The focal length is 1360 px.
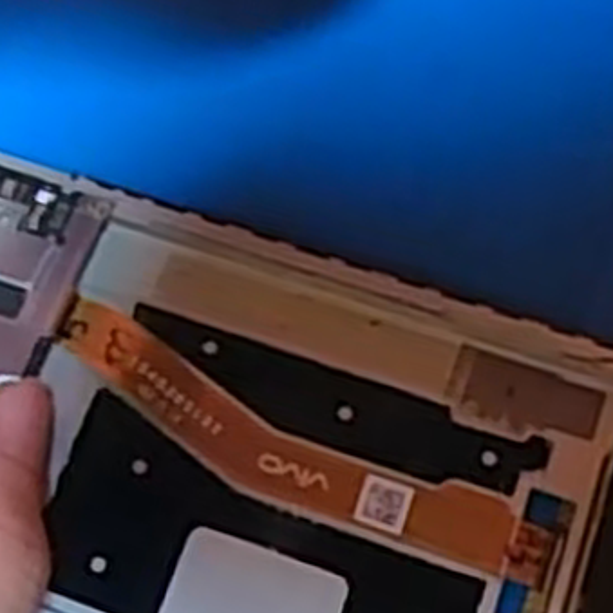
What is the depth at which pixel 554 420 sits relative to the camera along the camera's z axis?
20.6cm

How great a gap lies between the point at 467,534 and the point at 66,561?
0.190 feet

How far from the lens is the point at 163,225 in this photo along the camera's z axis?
217 millimetres

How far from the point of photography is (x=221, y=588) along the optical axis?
196 millimetres

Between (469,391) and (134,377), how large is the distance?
0.051m

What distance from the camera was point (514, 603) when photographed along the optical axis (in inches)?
7.69

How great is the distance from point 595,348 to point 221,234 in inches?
2.36

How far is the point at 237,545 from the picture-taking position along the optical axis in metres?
0.198

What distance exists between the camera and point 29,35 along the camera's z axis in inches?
9.18

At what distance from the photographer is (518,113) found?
23.5 centimetres

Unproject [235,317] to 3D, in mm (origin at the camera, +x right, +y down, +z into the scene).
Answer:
(-11, 2, 212)

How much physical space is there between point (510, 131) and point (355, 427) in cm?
6.3

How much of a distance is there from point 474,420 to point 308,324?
29mm

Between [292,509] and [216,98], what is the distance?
7.3cm

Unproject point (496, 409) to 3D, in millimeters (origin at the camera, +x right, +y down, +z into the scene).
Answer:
(28, 15, 206)

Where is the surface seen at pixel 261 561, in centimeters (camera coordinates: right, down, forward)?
(-0.7, 3.7, 19.7)

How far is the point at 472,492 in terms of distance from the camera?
0.201 m

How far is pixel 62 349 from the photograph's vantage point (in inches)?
8.25
